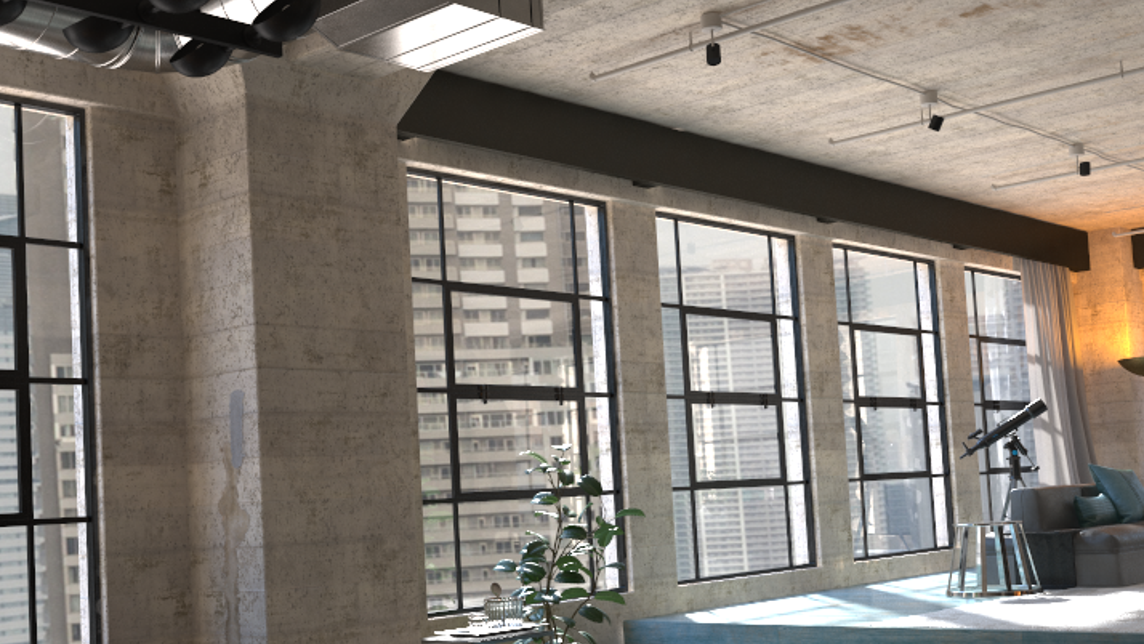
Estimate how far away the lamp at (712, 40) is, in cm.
725.1
